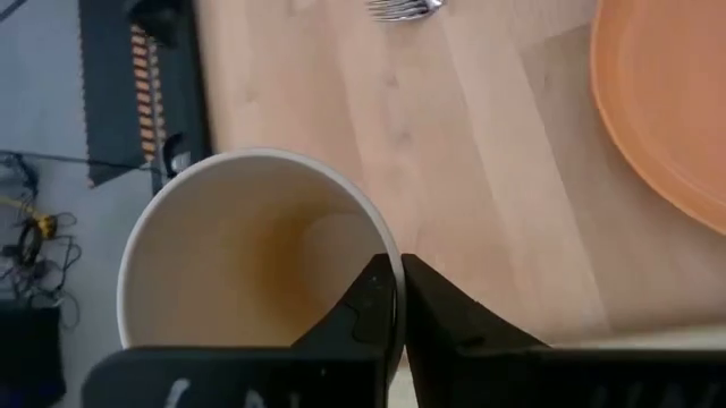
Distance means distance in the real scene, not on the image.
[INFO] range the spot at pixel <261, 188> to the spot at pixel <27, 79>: 288.2 centimetres.
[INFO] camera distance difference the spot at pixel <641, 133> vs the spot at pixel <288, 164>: 11.9 centimetres.
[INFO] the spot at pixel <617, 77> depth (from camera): 23.2 centimetres.
